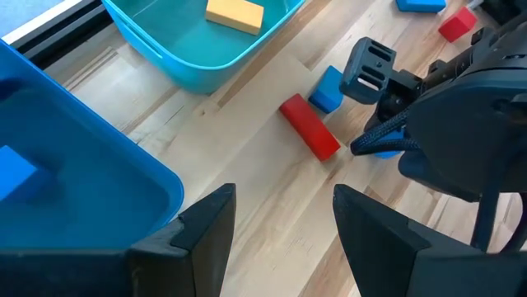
Distance-wise, which is closer to the fingertips: the red bar at (x=299, y=114) or the orange block at (x=236, y=13)? Should be the red bar.
what sideways move puts the gripper in line with the teal bin at (x=200, y=49) in metres? That's 0.08 metres left.
Along the approach axis only, how far from the fingertips to the blue cube at (x=326, y=96) in metres? Estimated 0.20 metres.
wrist cam says up or down from the tool axis for the teal bin at (x=200, y=49)? The answer is up.
